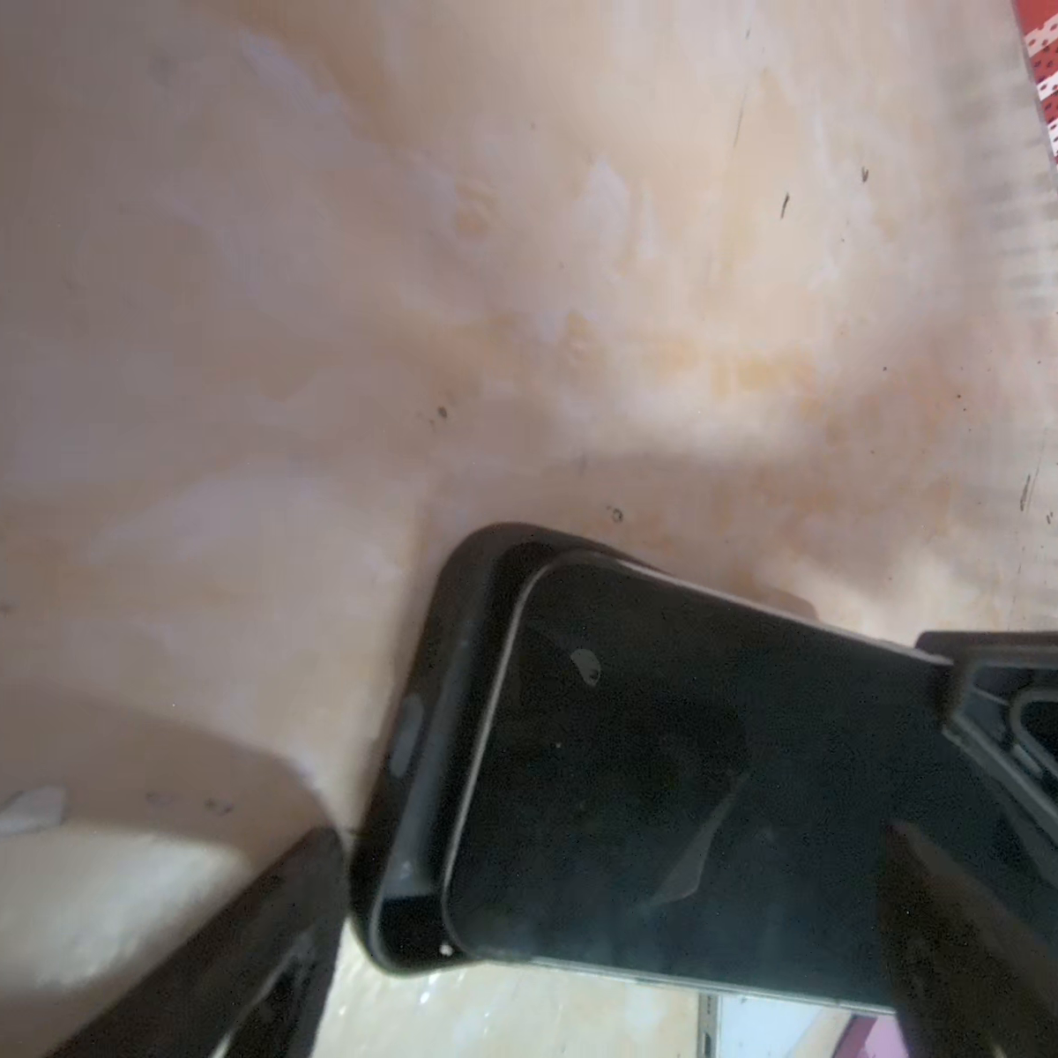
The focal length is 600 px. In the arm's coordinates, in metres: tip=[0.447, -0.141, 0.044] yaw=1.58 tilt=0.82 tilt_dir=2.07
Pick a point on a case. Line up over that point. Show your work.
Case: at (410, 778)
Where the gripper would land: (541, 821)
Error right in the image ~ -0.020 m
Error up in the image ~ 0.011 m
Image right, in the arm's axes = (cos(yaw), sin(yaw)) = (cos(1.58), sin(1.58)) = (-0.009, 1.000)
Image up, in the arm's axes = (-sin(yaw), cos(yaw)) = (-1.000, -0.009)
Move = error right * image right + error up * image up = -0.020 * (-0.009, 1.000) + 0.011 * (-1.000, -0.009) = (-0.011, -0.020) m
New position = tip + move = (0.447, -0.141) + (-0.011, -0.020) = (0.436, -0.161) m
Length of the move = sqrt((-0.011)**2 + (-0.020)**2) = 0.023 m
Already lined up (within 0.02 m)? 0.023 >= 0.02, so no
